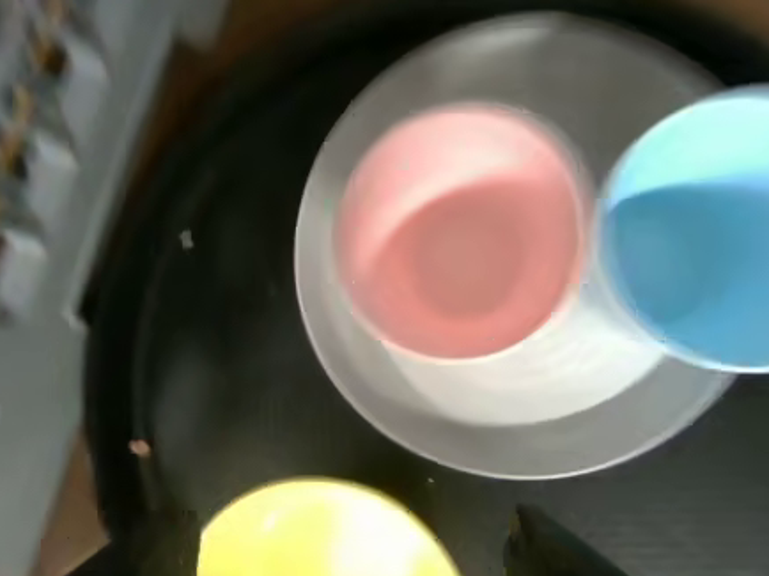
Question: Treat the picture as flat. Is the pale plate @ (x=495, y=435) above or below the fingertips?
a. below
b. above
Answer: b

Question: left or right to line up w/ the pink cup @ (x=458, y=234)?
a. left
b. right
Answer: b

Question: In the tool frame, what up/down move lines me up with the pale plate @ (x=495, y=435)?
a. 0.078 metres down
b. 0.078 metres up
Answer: a

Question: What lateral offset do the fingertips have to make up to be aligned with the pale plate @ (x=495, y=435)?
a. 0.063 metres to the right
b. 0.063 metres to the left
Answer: a

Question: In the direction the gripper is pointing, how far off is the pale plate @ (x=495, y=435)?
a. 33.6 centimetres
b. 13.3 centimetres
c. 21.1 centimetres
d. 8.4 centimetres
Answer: b

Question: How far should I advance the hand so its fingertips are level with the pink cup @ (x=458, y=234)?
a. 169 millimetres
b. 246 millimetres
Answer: a

